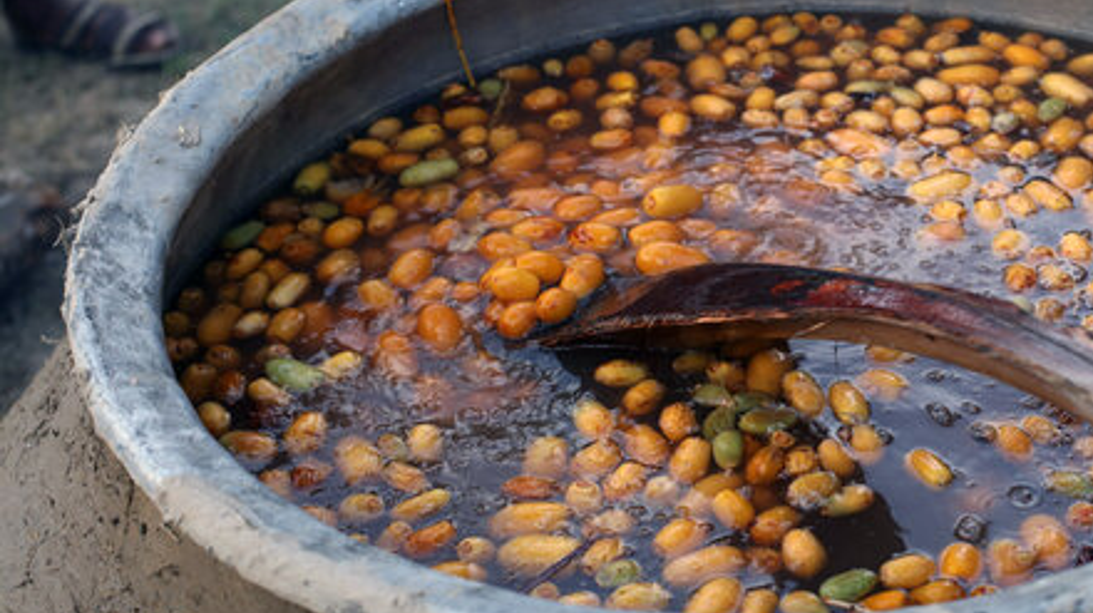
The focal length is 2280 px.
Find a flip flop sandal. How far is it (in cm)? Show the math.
Position in the image: (105, 35)
Edges: (13, 31), (175, 38)
Span in the image = √((175 − 13)² + (38 − 31)²) = 162 px
Real span ≈ 17.6 cm
Distance = focal length × real span / span in the image = 2280 × 17.6 / 162 = 247.7 cm
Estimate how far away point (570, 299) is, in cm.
161.0
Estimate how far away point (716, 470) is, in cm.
152.9
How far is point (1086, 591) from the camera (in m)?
1.340
